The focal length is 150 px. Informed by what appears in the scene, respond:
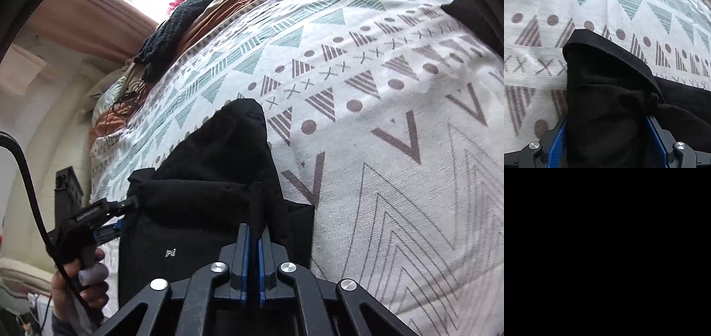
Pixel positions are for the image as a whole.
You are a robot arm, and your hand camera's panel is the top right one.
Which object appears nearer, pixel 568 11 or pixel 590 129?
pixel 590 129

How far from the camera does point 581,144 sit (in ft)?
0.316

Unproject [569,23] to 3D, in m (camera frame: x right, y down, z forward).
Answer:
(-0.045, -0.071, 0.157)

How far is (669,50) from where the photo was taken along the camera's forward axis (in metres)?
0.222

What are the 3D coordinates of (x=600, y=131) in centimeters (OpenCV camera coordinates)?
(-0.5, 3.4, 10.1)

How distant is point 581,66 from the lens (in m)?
0.107

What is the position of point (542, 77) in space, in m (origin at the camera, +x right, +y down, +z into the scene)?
(-0.062, -0.006, 0.128)

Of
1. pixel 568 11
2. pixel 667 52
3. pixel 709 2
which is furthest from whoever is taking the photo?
pixel 709 2

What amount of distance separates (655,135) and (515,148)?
11.3 cm

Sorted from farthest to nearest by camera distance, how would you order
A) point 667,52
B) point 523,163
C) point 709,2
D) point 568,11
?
point 709,2, point 667,52, point 568,11, point 523,163

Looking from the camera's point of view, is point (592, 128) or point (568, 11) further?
point (568, 11)

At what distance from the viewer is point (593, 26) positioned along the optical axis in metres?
0.171

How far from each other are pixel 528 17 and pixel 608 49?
0.111 m

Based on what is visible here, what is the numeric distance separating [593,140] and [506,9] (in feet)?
0.574

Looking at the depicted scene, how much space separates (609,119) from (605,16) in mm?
143

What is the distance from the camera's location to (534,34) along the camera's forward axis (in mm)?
137

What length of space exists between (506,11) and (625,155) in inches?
7.79

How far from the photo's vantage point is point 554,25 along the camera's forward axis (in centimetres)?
14.9

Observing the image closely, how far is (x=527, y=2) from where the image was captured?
0.470ft

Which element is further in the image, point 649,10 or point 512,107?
point 649,10

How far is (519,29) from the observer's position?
0.131 m

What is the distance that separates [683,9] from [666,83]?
28.6 cm

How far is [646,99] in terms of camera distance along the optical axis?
0.381 ft
